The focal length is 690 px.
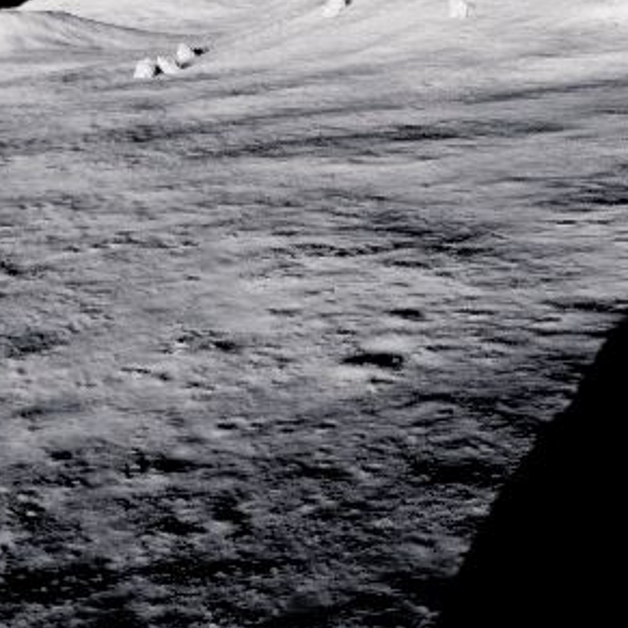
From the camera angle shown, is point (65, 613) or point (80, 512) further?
point (80, 512)

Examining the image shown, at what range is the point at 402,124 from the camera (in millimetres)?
52903

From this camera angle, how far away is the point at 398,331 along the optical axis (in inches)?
731

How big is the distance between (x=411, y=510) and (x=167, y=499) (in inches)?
187

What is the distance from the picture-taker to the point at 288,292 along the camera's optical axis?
23111 mm

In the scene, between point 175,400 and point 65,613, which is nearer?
point 65,613

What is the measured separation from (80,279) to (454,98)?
4418 centimetres

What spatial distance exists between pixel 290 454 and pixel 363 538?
11.9 feet

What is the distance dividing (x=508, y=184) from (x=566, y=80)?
1513 inches

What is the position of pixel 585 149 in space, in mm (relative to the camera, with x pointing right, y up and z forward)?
(14512, 8685, 36914)

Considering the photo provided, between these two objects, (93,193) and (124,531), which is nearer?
(124,531)

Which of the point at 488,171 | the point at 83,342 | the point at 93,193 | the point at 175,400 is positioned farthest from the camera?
the point at 93,193

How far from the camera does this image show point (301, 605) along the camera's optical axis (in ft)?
29.1

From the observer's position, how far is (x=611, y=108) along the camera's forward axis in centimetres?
4804

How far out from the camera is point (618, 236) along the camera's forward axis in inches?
908

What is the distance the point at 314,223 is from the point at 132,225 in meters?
8.87

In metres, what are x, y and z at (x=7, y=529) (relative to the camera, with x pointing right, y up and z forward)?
(-5.35, -3.94, 13.18)

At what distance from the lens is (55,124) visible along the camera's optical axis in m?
78.5

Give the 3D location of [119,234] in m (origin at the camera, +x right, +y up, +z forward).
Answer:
(-7.98, 3.07, 33.40)

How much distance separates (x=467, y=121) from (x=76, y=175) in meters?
25.4

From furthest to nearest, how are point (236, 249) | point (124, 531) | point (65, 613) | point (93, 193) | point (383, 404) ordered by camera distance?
1. point (93, 193)
2. point (236, 249)
3. point (383, 404)
4. point (124, 531)
5. point (65, 613)

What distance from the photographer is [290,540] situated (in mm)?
10615

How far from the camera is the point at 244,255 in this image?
90.6 feet
